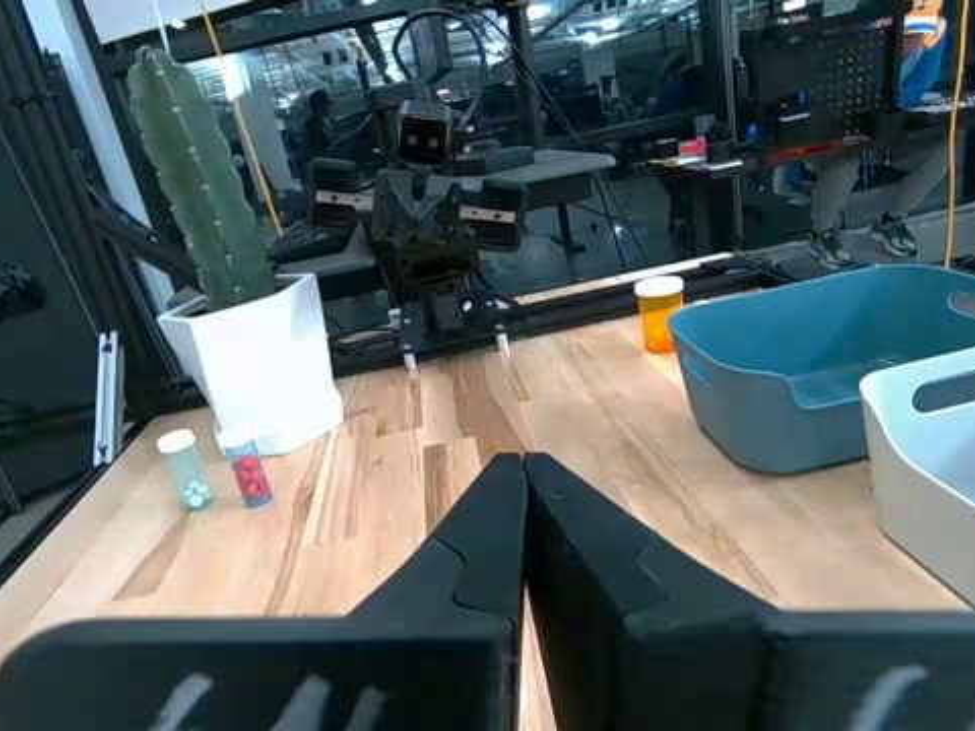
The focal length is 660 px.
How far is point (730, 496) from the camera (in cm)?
40.5
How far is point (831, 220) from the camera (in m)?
3.058
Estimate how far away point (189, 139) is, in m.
0.548
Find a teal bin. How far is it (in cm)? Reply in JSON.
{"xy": [781, 346], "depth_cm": 51.1}
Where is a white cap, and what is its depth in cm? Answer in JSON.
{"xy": [179, 437], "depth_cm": 52.1}
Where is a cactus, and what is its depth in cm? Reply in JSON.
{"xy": [183, 143], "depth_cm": 54.8}
